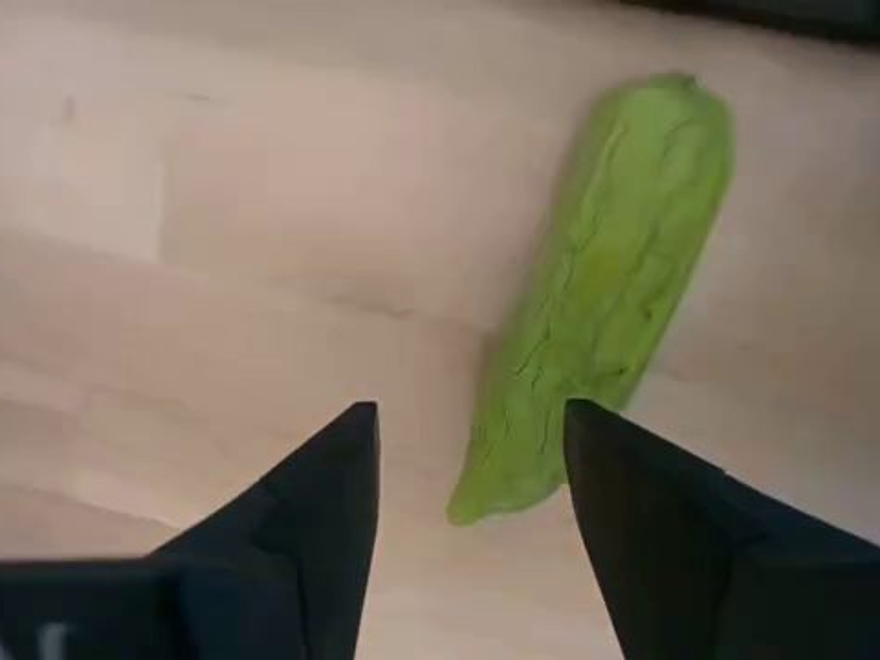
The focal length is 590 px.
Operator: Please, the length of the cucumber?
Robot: 11.9 centimeters
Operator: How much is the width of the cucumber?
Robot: 3.6 centimeters
